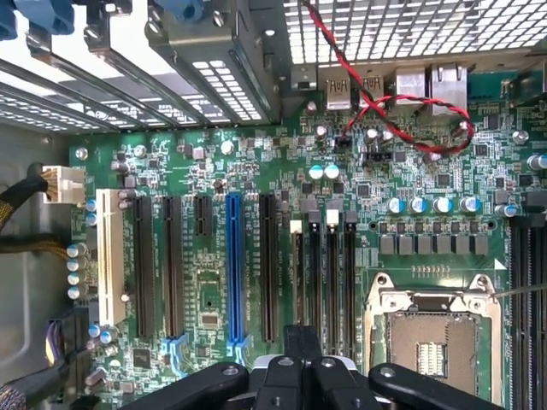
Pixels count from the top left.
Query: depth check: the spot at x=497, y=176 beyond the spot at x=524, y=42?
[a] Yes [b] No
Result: [a]
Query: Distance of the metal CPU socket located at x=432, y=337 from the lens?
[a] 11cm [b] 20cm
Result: [b]
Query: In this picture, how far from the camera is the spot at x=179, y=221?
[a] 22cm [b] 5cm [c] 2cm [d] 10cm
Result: [a]
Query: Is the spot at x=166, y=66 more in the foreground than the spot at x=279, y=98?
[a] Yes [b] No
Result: [a]
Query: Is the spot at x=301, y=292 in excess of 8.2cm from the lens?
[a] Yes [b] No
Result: [a]
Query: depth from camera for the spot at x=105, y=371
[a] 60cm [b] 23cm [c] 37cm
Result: [b]
